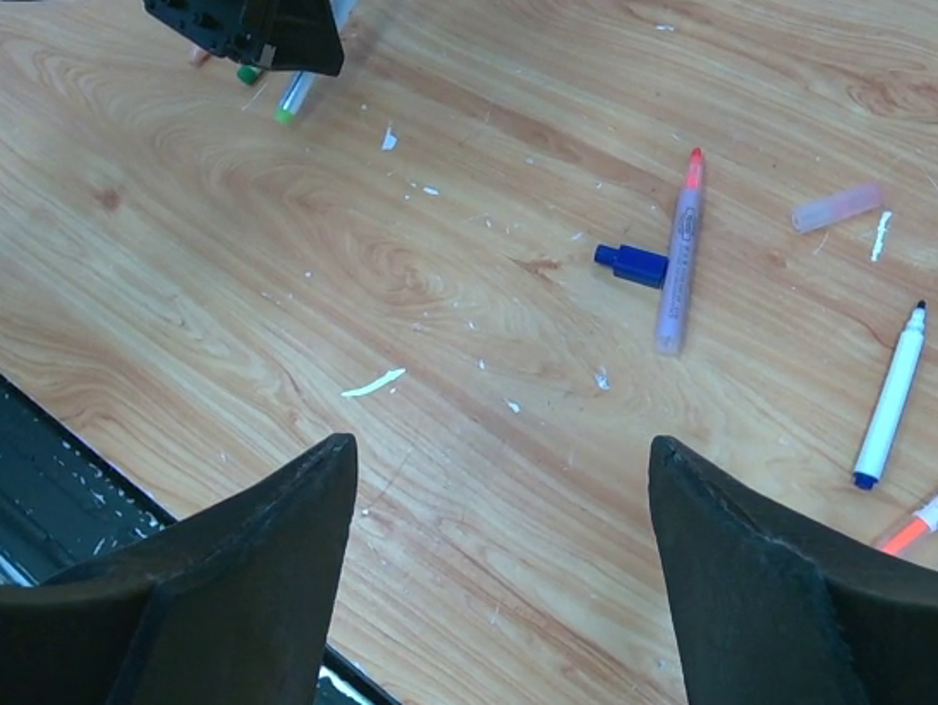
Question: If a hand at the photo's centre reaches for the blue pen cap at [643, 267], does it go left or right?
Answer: Right.

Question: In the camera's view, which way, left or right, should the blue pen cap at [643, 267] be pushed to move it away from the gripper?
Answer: Right.

